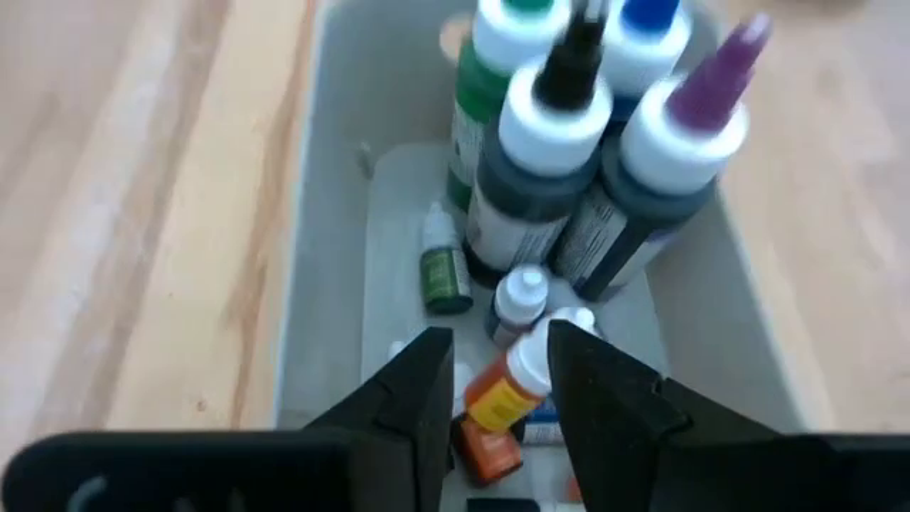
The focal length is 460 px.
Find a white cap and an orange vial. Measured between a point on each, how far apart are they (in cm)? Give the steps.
White cap: at (519, 300), depth ≈ 14.8 cm
Orange vial: at (509, 388), depth ≈ 13.1 cm
Offset across the image ≈ 2.4 cm
Depth offset = 14.8 - 13.1 = 1.7 cm
Total distance = √(offset across the image² + depth offset²) = √(2.4² + 1.7²) = 2.9 cm
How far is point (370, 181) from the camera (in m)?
0.212
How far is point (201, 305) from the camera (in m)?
0.187
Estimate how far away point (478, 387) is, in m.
0.147
